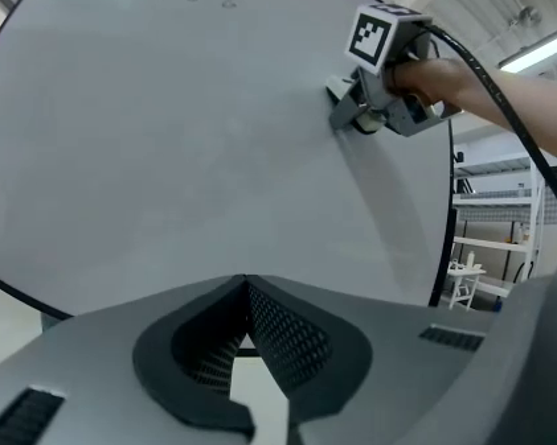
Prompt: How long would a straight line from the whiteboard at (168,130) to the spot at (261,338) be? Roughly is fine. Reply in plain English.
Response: The whiteboard at (168,130) and the spot at (261,338) sit about 0.26 m from each other.

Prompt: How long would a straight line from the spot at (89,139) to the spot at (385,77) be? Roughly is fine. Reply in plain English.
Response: The spot at (89,139) and the spot at (385,77) sit about 0.40 m from each other.

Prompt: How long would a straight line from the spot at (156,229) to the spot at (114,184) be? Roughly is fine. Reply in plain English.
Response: The spot at (156,229) and the spot at (114,184) sit about 0.09 m from each other.

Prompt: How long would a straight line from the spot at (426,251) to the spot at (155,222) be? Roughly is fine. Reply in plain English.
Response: The spot at (426,251) and the spot at (155,222) sit about 0.57 m from each other.

